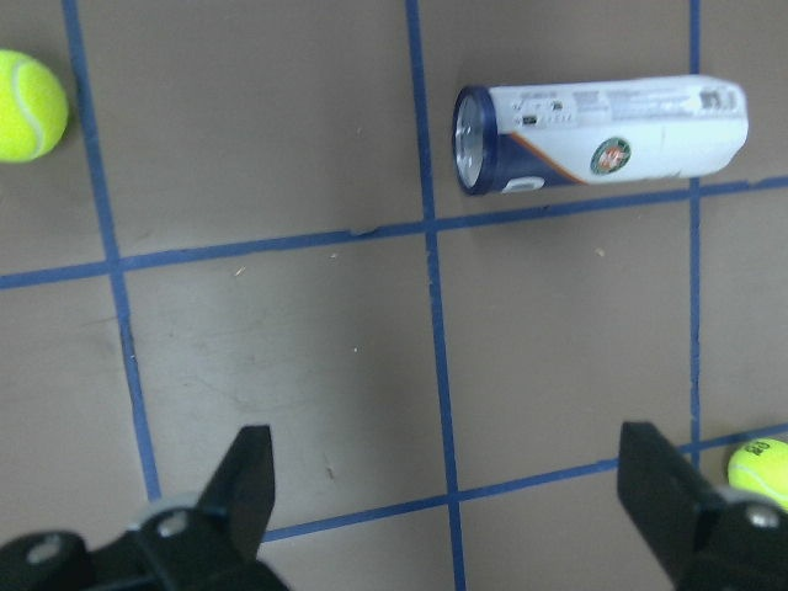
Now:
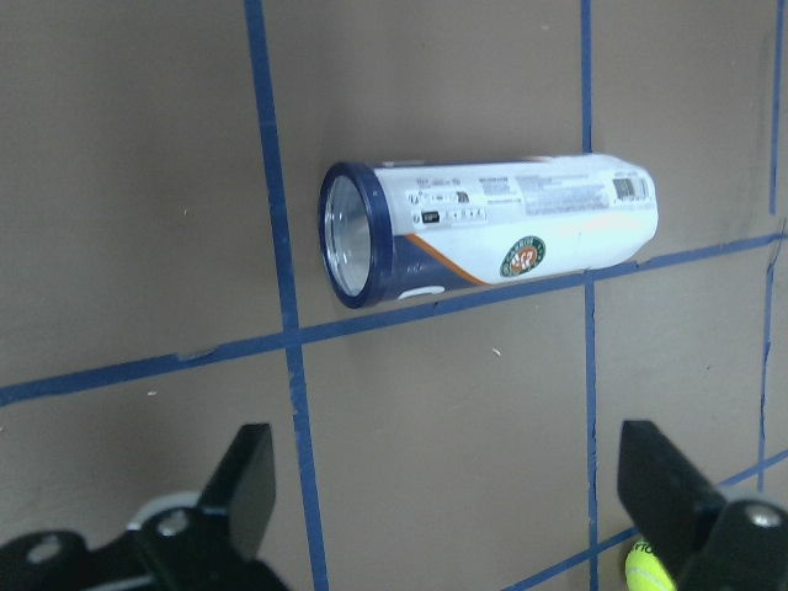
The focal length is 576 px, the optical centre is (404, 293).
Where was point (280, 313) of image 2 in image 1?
[421, 206]
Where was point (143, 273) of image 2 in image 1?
[330, 171]
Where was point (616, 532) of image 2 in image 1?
[721, 434]
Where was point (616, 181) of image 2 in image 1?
[702, 94]
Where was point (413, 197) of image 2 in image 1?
[516, 106]
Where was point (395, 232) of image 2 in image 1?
[500, 131]
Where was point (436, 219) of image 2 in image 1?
[534, 122]
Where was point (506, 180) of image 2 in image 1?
[597, 93]
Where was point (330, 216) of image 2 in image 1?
[460, 130]
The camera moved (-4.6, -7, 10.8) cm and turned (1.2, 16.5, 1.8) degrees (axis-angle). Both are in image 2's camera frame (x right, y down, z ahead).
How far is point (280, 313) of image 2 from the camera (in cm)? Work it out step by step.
In image 1: (421, 206)
Lens distortion: small
Without the rotation = (421, 206) rotated by (-1.2, -16.5, -1.8) degrees = (249, 218)
Disparity in y = 218 - 313 = -95 px
Pixels from centre = 218 - 293 = -75 px
Depth = (focal length × move down - pixels from centre × move ahead) / disparity = (576 × (-7) - (-75) × 10.8) / (-95) = (-4032 - (-810)) / (-95) = -3222 / (-95) = 33.9 cm
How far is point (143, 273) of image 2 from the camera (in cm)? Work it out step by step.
In image 1: (330, 171)
Lens distortion: small
Without the rotation = (330, 171) rotated by (-1.2, -16.5, -1.8) degrees = (146, 179)
Disparity in y = 179 - 273 = -94 px
Pixels from centre = 179 - 293 = -114 px
Depth = (focal length × move down - pixels from centre × move ahead) / disparity = (576 × (-7) - (-114) × 10.8) / (-94) = (-4032 - (-1231.2)) / (-94) = -2800.8 / (-94) = 29.8 cm
